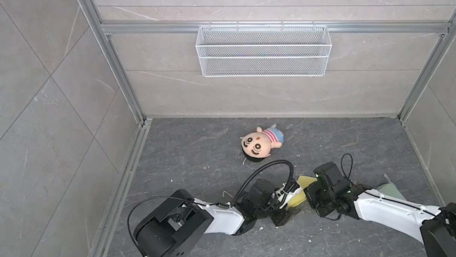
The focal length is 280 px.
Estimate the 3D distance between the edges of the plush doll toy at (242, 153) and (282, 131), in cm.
18.3
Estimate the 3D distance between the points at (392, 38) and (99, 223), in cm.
123.2
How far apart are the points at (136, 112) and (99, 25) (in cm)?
39.9
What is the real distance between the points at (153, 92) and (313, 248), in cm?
88.8
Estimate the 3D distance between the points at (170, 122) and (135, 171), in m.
0.27
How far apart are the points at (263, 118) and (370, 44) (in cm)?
51.8
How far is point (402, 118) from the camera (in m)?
1.27
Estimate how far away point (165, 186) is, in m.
1.01
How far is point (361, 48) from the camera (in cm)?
102.6
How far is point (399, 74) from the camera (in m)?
1.11
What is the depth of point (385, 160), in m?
1.09
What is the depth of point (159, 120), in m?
1.22
